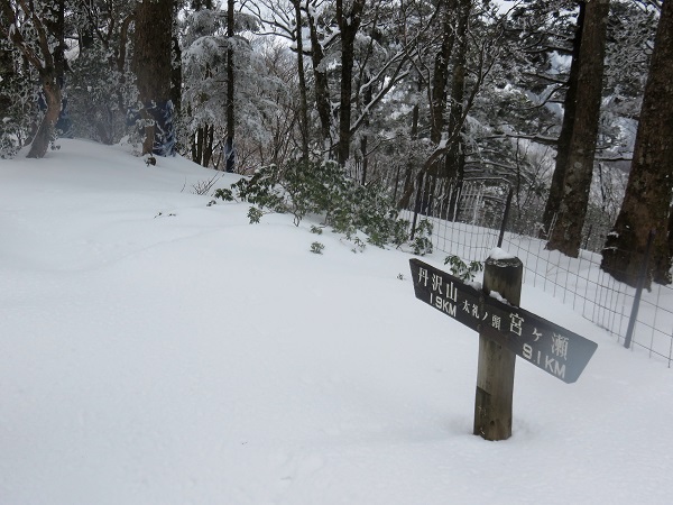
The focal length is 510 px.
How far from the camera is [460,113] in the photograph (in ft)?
42.9

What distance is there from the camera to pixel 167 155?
39.1 feet

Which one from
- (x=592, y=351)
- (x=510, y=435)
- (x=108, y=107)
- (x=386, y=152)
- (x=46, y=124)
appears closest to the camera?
(x=592, y=351)

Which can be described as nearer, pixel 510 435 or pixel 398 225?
pixel 510 435

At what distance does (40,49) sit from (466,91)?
13.6 meters

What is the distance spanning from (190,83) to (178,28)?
5.65 feet

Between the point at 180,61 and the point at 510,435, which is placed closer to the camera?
the point at 510,435

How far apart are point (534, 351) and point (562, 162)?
8918 mm

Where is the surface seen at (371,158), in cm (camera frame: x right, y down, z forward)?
(166, -440, 2414)

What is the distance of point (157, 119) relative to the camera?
11289 mm

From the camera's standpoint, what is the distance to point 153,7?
1033 cm

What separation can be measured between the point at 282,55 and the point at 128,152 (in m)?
21.3

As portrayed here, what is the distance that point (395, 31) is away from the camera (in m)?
12.6

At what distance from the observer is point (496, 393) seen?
275 cm

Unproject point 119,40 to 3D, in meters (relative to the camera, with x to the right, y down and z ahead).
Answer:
(-5.53, -5.38, 13.08)

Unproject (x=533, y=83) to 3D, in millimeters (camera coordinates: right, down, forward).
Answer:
(5435, -4661, 14180)

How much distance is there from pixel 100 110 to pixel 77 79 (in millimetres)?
825

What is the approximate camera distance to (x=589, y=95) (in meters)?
7.92

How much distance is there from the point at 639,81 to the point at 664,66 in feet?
22.9

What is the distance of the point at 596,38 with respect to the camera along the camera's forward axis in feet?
25.8

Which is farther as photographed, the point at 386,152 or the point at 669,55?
the point at 386,152

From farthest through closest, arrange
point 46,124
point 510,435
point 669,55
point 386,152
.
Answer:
point 386,152 > point 46,124 > point 669,55 > point 510,435

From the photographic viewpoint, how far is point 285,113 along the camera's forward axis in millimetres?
28359
